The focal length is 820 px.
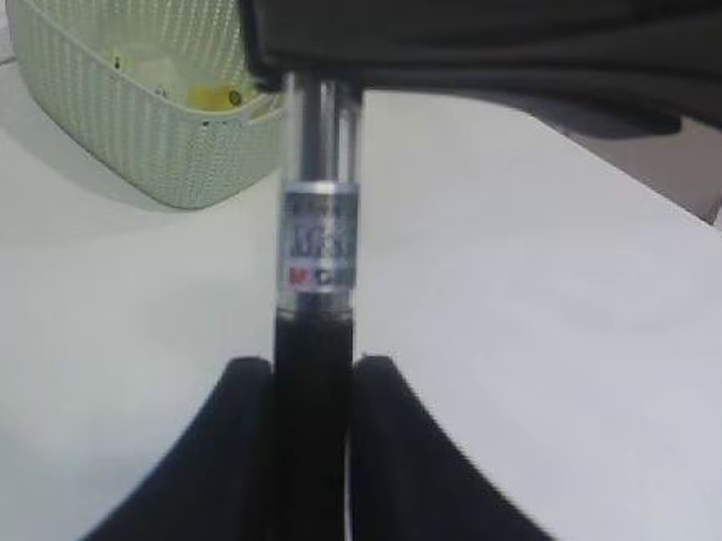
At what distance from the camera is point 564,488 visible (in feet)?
1.498

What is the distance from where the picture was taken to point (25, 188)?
0.497m

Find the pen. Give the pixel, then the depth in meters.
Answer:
(313, 312), 0.105 meters

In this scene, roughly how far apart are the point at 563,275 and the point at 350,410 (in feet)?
1.588

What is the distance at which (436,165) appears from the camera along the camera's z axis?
2.045ft

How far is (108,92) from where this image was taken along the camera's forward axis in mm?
462

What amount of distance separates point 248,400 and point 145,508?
0.080 feet

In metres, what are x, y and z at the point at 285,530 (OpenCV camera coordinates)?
(-0.010, 0.034, 0.111)

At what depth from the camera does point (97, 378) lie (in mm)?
422

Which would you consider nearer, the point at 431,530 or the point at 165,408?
the point at 431,530

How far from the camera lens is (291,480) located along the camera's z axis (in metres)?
0.109

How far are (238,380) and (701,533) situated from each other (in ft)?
1.380

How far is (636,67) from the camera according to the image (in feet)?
0.311

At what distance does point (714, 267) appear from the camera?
625 millimetres

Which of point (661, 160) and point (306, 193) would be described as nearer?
point (306, 193)

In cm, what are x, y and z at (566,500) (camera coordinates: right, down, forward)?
(10.6, 11.9, 45.2)

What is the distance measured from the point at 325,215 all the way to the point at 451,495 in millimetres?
37

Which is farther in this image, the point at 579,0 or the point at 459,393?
the point at 459,393
